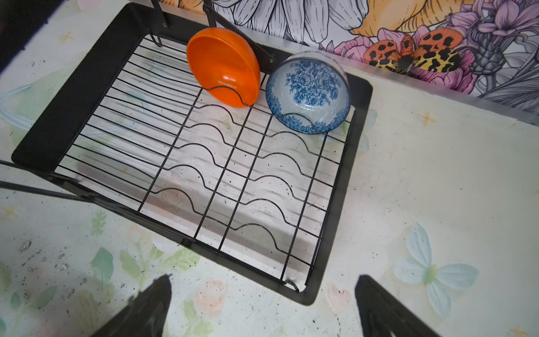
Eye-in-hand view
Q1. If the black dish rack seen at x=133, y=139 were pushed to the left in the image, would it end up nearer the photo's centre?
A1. no

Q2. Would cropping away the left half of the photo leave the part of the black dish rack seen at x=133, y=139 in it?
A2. no

